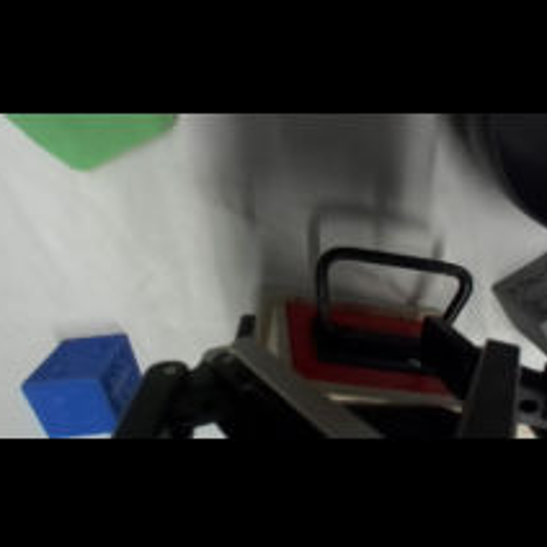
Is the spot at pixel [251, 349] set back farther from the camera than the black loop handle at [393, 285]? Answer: No
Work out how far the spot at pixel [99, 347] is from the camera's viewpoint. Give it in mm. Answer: 260 millimeters
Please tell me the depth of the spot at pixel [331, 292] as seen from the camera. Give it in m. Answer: 0.258 meters
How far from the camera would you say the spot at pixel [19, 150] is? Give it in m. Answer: 0.210 meters
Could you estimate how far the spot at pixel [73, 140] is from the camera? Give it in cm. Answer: 18.4 centimeters
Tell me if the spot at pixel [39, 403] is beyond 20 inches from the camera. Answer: No
